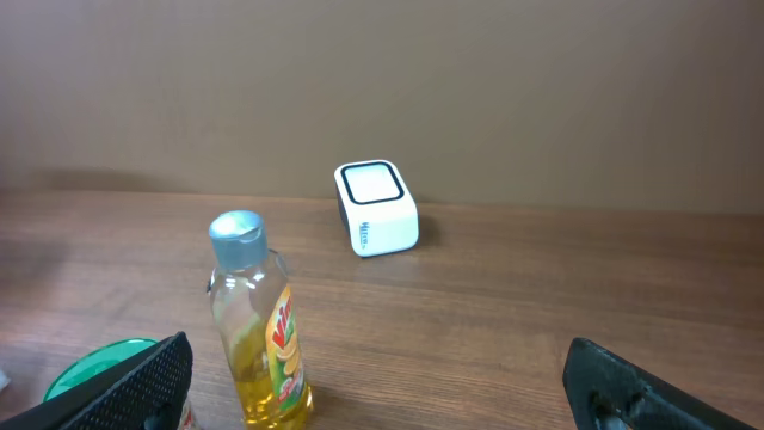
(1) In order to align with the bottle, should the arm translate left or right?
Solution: left
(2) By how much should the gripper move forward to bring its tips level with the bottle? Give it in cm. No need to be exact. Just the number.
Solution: 11
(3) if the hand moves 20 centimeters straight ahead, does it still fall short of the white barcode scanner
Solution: Yes.
